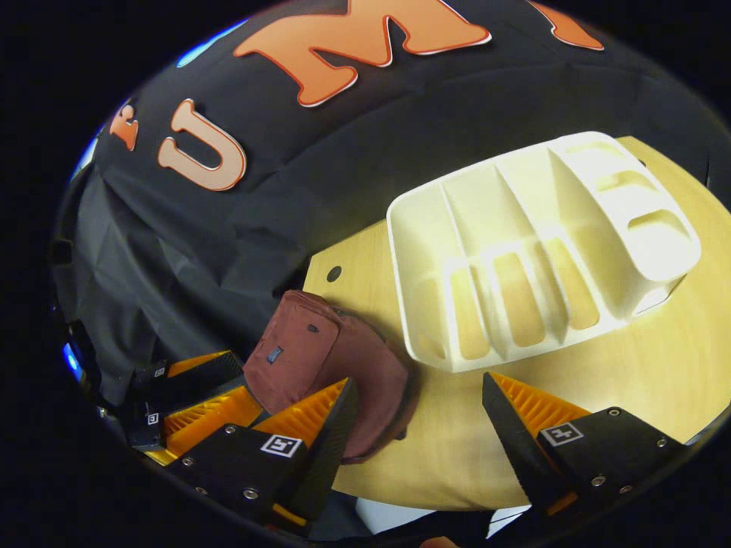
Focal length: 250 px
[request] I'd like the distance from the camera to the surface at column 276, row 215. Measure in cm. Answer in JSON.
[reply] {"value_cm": 63.7}
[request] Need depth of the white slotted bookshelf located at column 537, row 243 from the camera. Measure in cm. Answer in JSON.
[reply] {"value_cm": 31.3}
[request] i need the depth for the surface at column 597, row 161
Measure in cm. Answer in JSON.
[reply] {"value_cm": 15.1}
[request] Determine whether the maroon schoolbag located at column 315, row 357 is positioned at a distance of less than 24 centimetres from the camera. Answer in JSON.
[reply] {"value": false}
